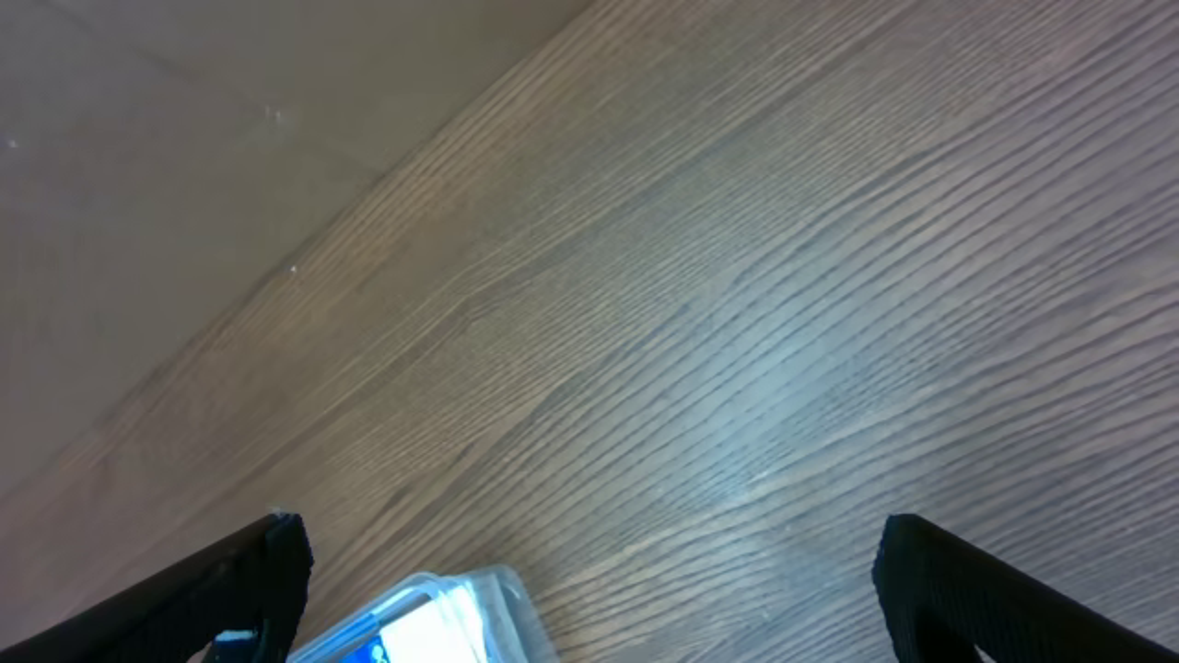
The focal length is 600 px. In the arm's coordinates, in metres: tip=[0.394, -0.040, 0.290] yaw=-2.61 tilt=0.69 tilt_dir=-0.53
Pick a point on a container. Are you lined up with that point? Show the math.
Container: pixel (443, 616)
Where the gripper would land if it went straight down: (769, 460)
Gap right in the picture ~ -0.205 m
Gap up in the picture ~ -0.104 m
Picture right, in the arm's axes = (cos(yaw), sin(yaw)) = (cos(-2.61), sin(-2.61)) = (-0.862, -0.507)
Picture up, in the arm's axes = (-sin(yaw), cos(yaw)) = (0.507, -0.862)
Move = gap right * picture right + gap up * picture up = -0.205 * (-0.862, -0.507) + (-0.104) * (0.507, -0.862) = (0.124, 0.194) m
New position = tip + move = (0.394, -0.040) + (0.124, 0.194) = (0.518, 0.154) m
Distance to move = sqrt(0.124**2 + 0.194**2) = 0.230 m
Lined up (within 0.02 m)? 0.230 >= 0.02, so no
